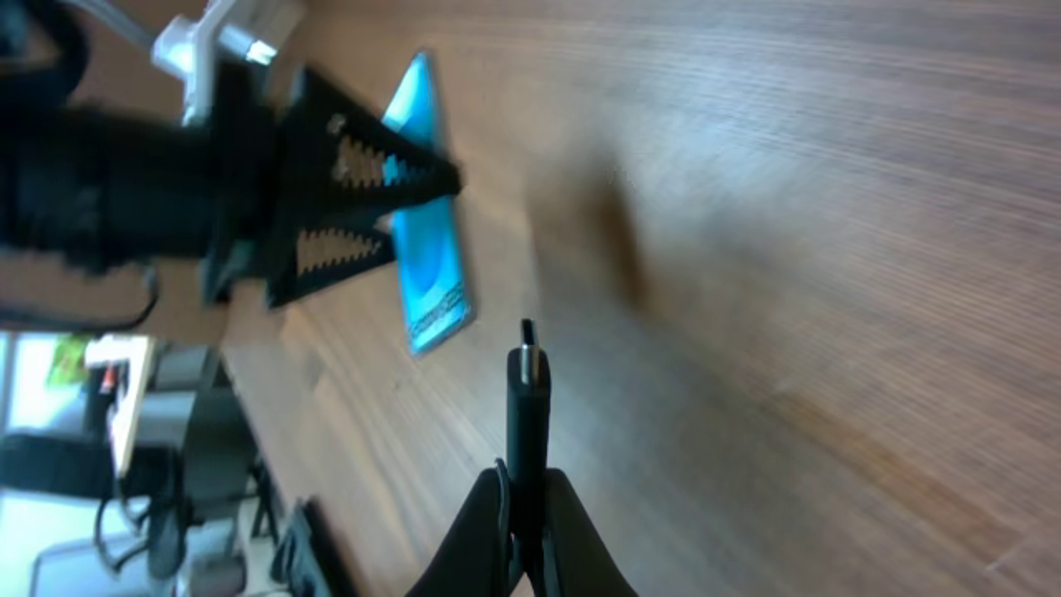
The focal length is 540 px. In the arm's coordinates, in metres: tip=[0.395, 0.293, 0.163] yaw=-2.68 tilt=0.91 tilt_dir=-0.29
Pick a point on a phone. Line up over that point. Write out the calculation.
Phone: pixel (428, 249)
Where the gripper would land: (816, 425)
Offset right in the picture ~ -0.141 m
Offset up in the picture ~ 0.079 m
Picture right, in the arm's axes = (cos(yaw), sin(yaw)) = (cos(-2.68), sin(-2.68)) = (-0.895, -0.445)
Picture up, in the arm's axes = (-sin(yaw), cos(yaw)) = (0.445, -0.895)
Move = offset right * picture right + offset up * picture up = -0.141 * (-0.895, -0.445) + 0.079 * (0.445, -0.895) = (0.161, -0.008) m
Goal = tip + move = (0.395, 0.293) + (0.161, -0.008) = (0.556, 0.285) m
Length of the move = sqrt(0.161**2 + (-0.008)**2) = 0.161 m
Lined up already (within 0.02 m)? 0.161 >= 0.02, so no
